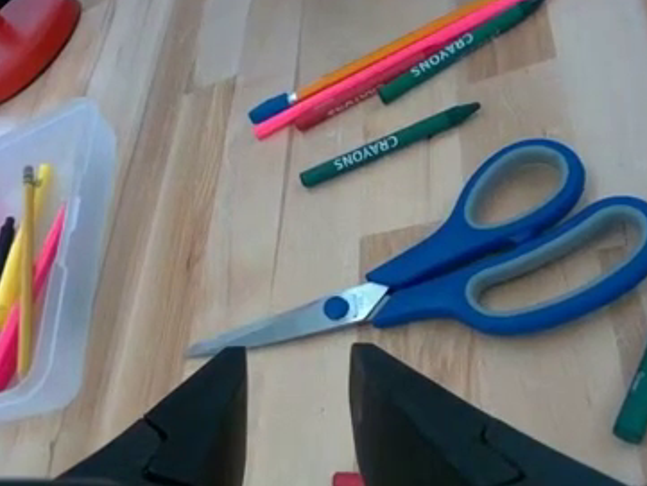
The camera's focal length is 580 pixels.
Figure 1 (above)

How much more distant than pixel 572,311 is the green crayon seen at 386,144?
The green crayon seen at 386,144 is 8.1 centimeters farther back.

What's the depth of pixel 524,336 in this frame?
Depth: 21.4 centimeters.

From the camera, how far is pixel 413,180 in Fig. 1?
27.2 centimeters.

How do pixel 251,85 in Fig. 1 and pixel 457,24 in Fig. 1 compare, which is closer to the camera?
The nearer one is pixel 457,24 in Fig. 1.

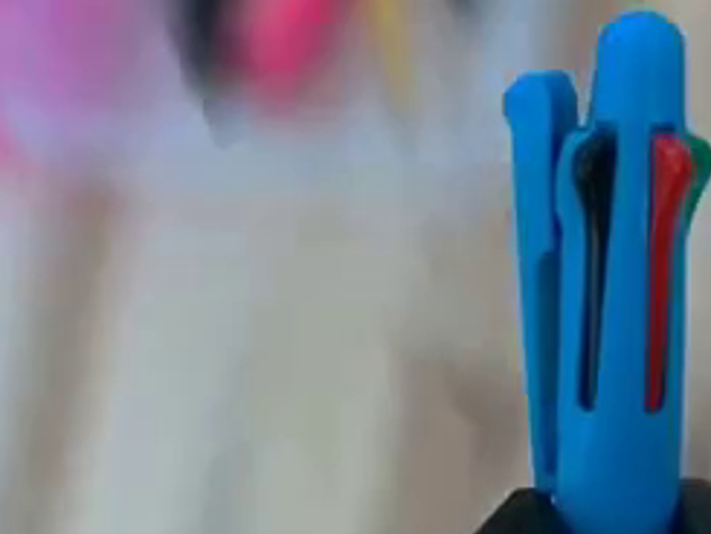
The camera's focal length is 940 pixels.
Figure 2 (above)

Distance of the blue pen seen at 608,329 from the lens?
It's roughly 8.9 centimeters from the lens.

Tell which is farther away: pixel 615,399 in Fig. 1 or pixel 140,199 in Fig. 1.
Farther: pixel 140,199 in Fig. 1

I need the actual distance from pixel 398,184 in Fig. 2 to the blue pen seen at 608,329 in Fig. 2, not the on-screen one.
The distance is about 14.0 centimeters.

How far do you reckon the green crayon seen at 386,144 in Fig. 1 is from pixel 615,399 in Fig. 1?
Best guess: 14.6 centimeters.

